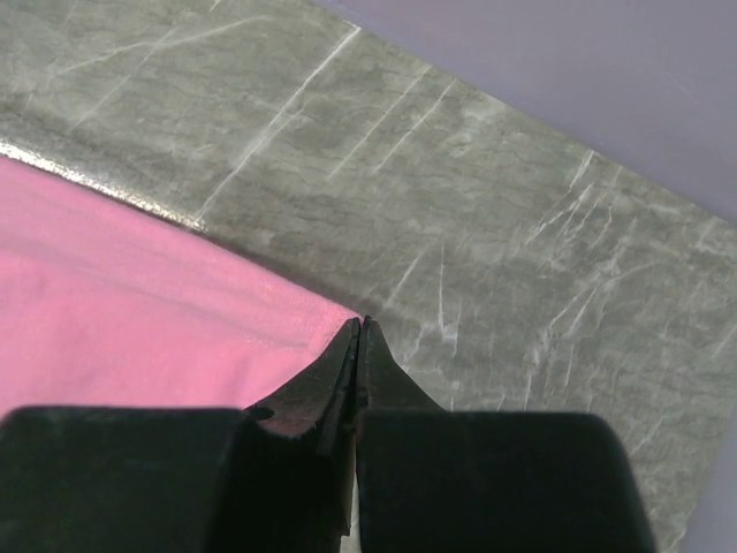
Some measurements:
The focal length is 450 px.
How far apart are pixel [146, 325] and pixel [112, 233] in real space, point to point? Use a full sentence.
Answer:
The Euclidean distance from pixel [146, 325] to pixel [112, 233] measures 5.3 centimeters.
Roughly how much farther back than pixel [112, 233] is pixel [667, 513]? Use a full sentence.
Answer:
The additional distance from the camera to pixel [667, 513], beyond pixel [112, 233], is 5.4 centimeters.
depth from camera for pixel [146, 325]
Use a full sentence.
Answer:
The range from the camera to pixel [146, 325] is 24.5 centimeters.
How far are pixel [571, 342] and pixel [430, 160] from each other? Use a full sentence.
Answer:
A string stretched from pixel [571, 342] to pixel [430, 160] would measure 14.3 centimeters.
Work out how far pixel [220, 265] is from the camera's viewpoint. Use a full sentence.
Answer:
Pixel [220, 265] sits 24.6 centimeters from the camera.
